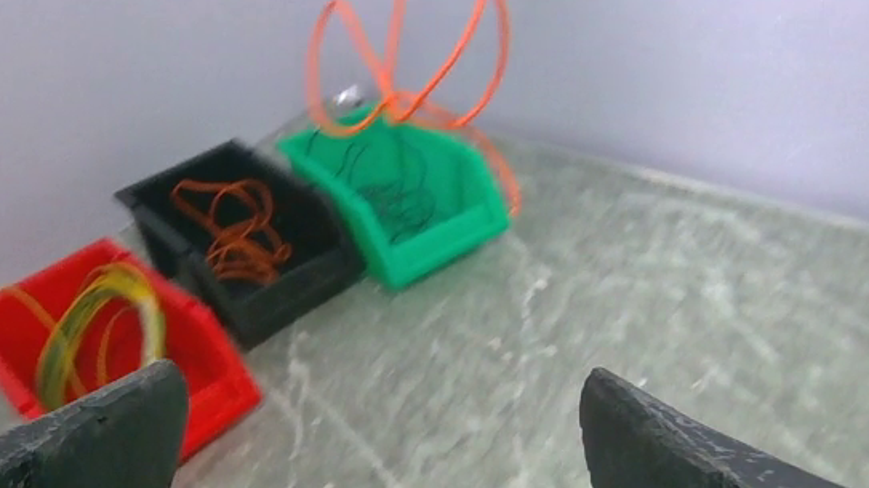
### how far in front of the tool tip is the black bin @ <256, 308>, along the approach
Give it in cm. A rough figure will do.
24 centimeters

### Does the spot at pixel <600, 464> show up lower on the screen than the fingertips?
yes

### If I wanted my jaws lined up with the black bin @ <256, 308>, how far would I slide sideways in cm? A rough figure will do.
left by 11 centimeters

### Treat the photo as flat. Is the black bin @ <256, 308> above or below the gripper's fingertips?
above

